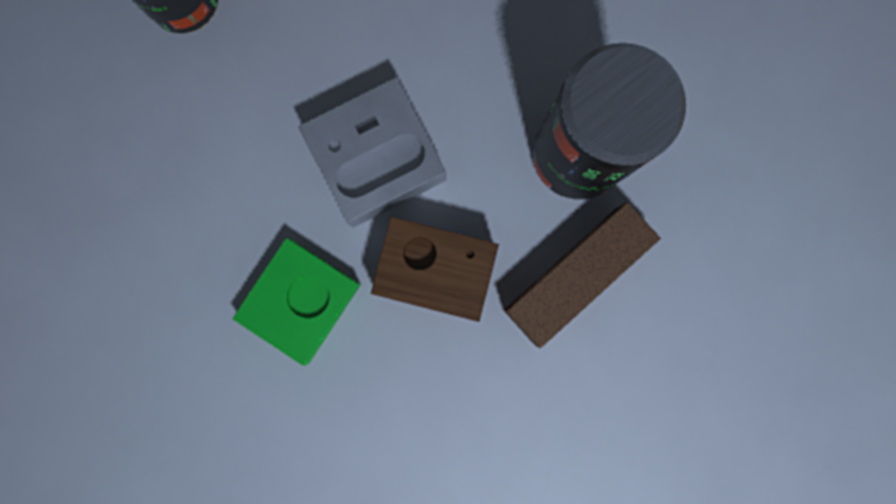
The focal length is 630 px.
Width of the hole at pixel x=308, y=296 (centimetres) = 2.9
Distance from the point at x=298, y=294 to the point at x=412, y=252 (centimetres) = 8.4
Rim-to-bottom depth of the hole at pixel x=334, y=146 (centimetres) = 0.7
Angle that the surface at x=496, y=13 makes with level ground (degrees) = 0
